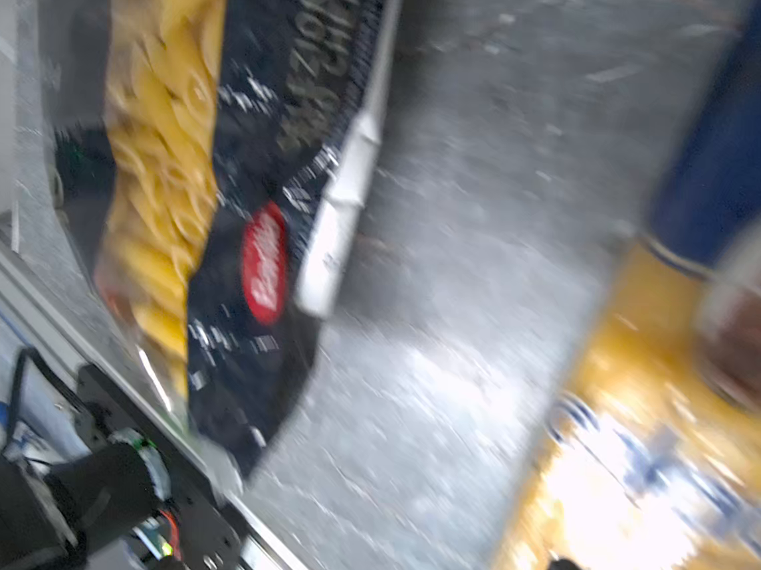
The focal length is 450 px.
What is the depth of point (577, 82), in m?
0.153
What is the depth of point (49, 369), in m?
0.360
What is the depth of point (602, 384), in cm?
14.8
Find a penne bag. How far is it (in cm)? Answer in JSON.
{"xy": [218, 32], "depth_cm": 12.5}
